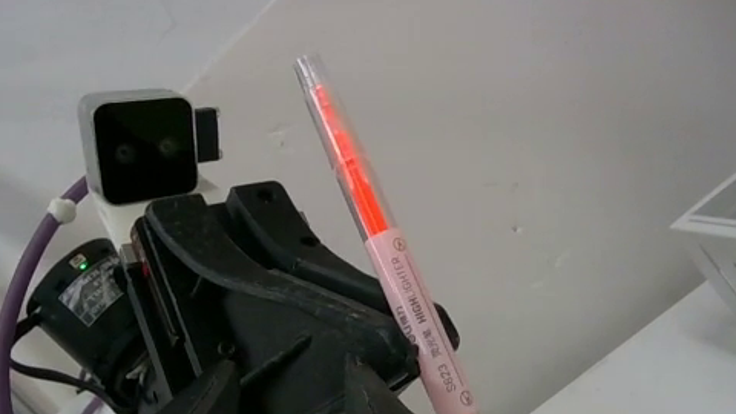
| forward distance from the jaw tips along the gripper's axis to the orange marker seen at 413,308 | 1.1 centimeters |
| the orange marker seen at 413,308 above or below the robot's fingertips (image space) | above |
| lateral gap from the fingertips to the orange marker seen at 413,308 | 3.0 centimeters to the right |
